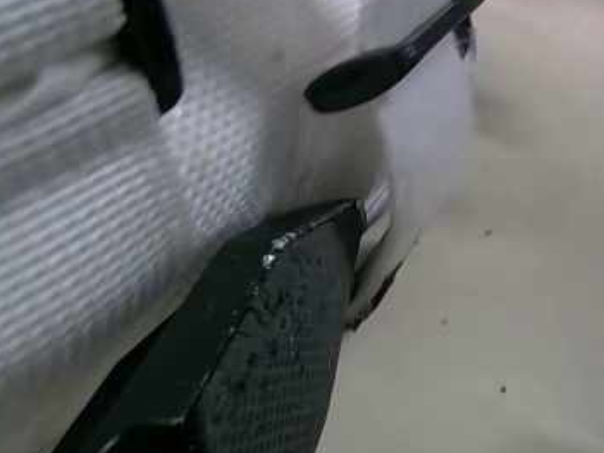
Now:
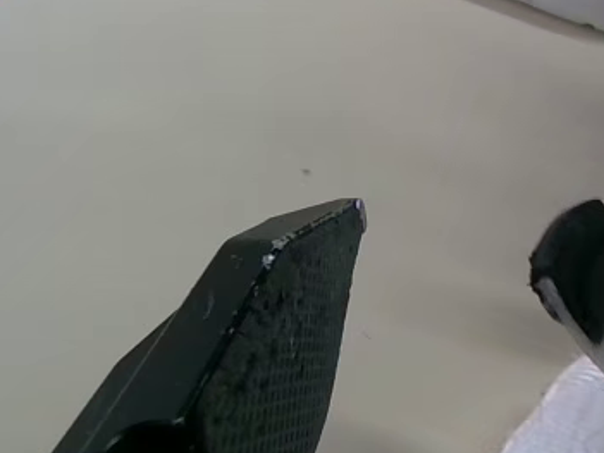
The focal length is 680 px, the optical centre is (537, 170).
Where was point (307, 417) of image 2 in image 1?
on the gripper
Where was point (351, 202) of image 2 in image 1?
on the gripper
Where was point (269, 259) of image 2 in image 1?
on the gripper
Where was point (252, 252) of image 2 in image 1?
on the gripper
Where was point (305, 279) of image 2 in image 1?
on the gripper
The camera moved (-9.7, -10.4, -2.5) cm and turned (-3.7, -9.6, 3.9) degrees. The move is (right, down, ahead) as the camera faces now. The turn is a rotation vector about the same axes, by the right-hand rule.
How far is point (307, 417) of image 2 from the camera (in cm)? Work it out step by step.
Same point in image 1: it moves with the camera, so can't triangulate
Depth ≈ 7.9 cm
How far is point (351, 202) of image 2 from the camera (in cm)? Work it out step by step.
Same point in image 1: it moves with the camera, so can't triangulate
Depth ≈ 10.2 cm
